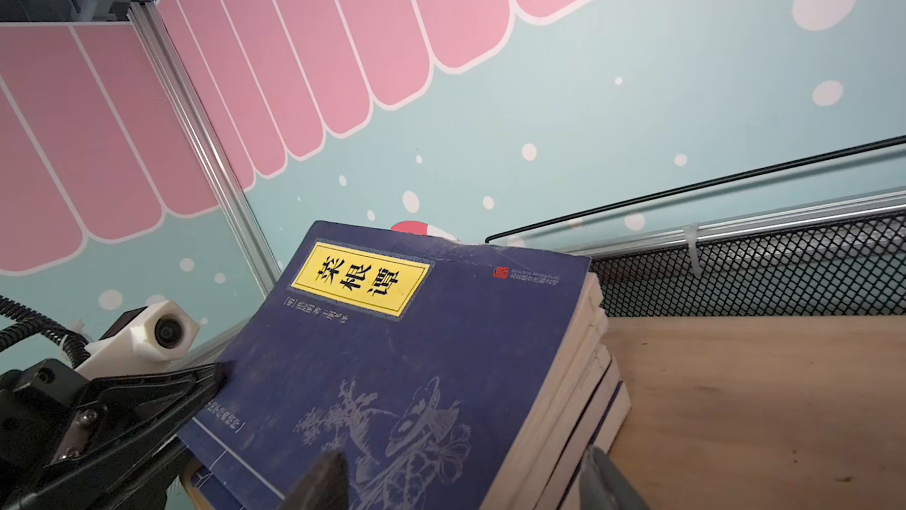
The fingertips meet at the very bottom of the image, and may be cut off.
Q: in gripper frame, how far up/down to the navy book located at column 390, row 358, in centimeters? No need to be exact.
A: down 3
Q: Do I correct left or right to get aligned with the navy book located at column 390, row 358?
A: left
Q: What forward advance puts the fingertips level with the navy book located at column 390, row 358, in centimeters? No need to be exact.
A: 7
